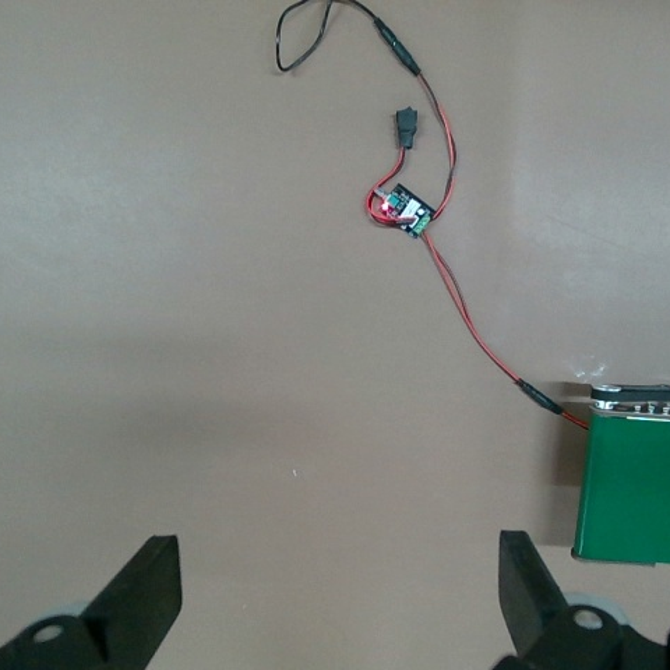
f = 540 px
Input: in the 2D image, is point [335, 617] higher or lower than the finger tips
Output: Lower
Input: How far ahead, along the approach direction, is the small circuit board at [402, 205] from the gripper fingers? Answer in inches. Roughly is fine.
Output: 16 inches
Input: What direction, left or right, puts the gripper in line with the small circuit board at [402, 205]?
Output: Right
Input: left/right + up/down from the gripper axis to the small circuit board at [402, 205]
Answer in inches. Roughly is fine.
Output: Right 1 inch, then up 7 inches
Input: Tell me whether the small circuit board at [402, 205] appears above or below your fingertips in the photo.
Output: Above
